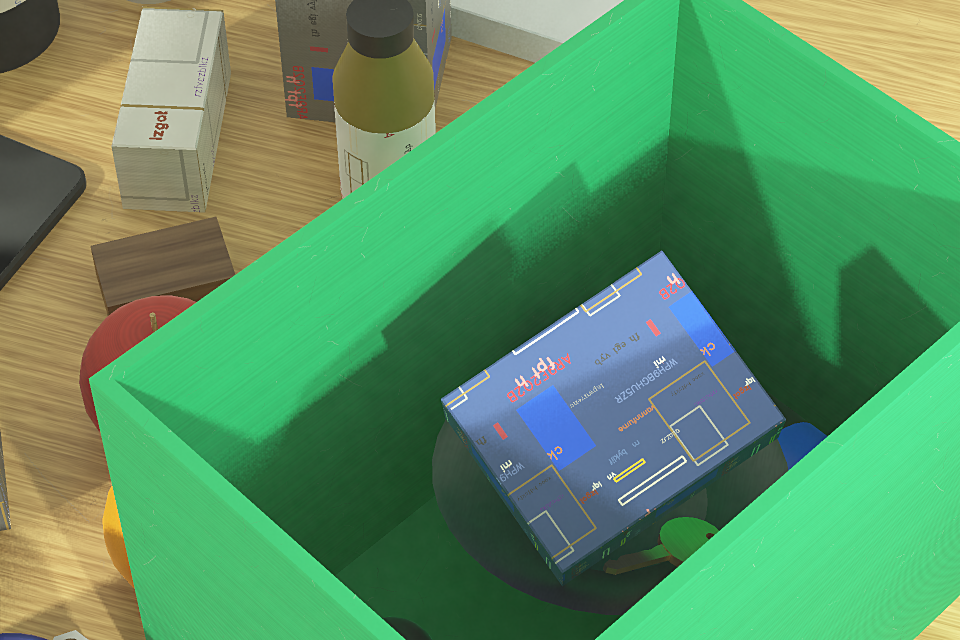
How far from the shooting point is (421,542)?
40.53 inches

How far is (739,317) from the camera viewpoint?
3.447ft

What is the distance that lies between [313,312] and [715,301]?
242mm

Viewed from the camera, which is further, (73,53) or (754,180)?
(73,53)

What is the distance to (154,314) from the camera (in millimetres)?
1014

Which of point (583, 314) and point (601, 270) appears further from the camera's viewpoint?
point (601, 270)

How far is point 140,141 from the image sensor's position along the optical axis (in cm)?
112.3

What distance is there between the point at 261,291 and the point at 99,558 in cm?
23.0

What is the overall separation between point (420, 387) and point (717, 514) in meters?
0.137

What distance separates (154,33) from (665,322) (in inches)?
15.68

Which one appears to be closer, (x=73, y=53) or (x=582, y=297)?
(x=582, y=297)

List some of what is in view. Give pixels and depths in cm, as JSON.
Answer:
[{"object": "bottle", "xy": [380, 91], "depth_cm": 106.7}, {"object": "block", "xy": [163, 264], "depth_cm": 110.7}]

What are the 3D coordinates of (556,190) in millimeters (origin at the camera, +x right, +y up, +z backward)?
(31, 53, -966)

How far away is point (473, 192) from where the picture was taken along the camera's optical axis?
918mm

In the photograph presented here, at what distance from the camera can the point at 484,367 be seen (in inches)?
39.73

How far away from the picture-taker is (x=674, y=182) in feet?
3.372

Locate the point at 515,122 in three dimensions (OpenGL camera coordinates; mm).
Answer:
(14, 76, -911)

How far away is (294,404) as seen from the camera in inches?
35.88
